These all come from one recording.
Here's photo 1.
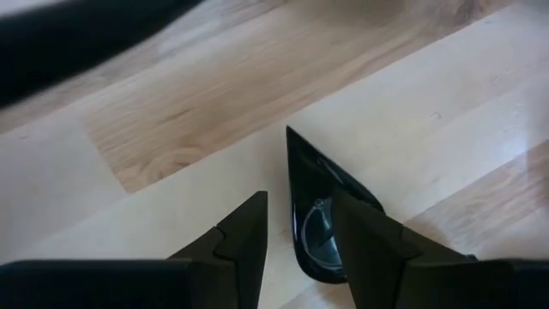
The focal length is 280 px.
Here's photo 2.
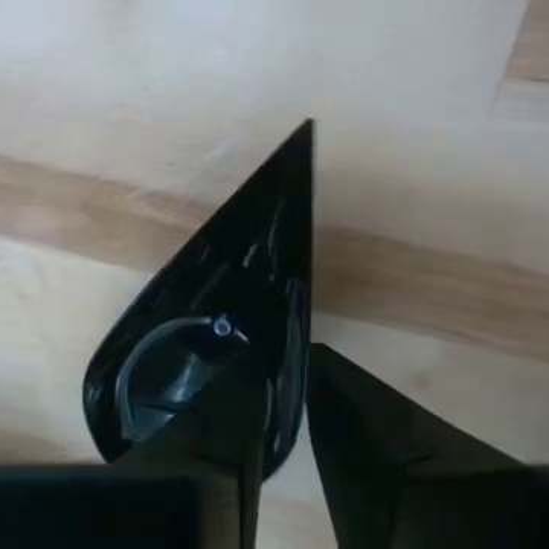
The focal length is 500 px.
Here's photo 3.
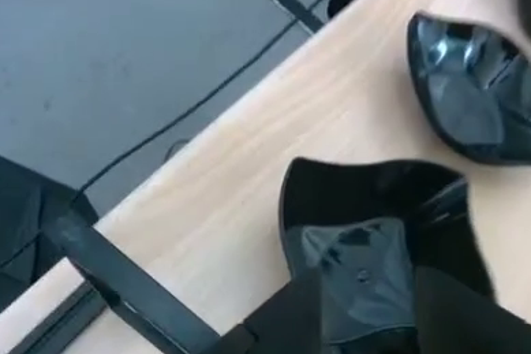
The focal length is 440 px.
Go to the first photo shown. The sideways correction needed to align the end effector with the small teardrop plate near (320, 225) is 1.3 cm to the right.
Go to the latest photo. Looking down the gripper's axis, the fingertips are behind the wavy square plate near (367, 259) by 8.0 cm.
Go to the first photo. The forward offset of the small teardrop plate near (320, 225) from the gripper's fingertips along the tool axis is 2.7 cm.
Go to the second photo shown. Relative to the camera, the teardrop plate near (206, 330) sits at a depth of 9.8 cm.
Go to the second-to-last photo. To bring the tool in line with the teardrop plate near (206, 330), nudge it left.
